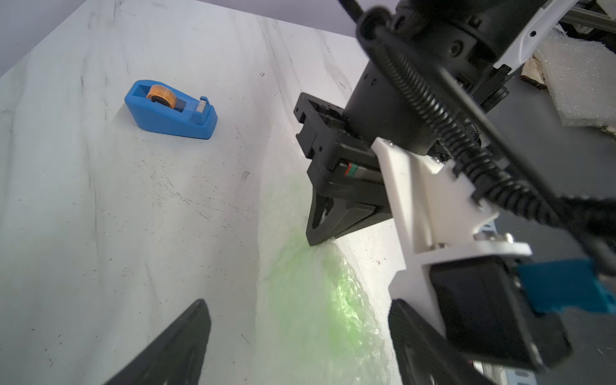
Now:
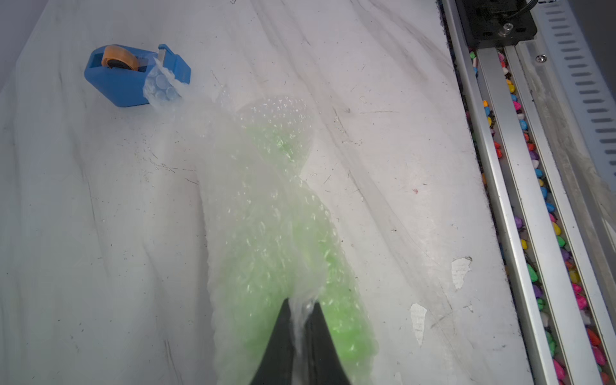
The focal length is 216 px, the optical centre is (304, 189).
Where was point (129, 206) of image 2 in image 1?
[136, 225]
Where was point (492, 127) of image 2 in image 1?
hidden
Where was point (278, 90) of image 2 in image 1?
[289, 158]
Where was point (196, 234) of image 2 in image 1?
[200, 264]
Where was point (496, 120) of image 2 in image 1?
hidden
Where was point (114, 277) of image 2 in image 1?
[108, 292]
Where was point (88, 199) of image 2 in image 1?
[92, 209]
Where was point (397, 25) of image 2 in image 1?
hidden
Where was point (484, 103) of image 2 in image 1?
hidden
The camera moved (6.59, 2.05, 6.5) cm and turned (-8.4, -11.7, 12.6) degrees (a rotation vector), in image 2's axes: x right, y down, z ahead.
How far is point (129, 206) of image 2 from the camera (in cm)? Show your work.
In image 1: (136, 225)
Lens distortion: small
With the camera's turn undone = (136, 225) rotated by (8.4, 11.7, -12.6) degrees = (207, 217)
Parallax in x = 207 - 129 = 78 px
Pixels from centre = 207 - 304 = -97 px
Depth = (focal length * move right - pixels from centre * move ahead) / parallax = (216 * 6.59 - (-97) * 6.5) / 78 = (1423.44 - (-630.5)) / 78 = 2053.94 / 78 = 26.3 cm
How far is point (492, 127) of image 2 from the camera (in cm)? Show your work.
In image 1: hidden, so can't triangulate
Depth by eye ~ 24.4 cm
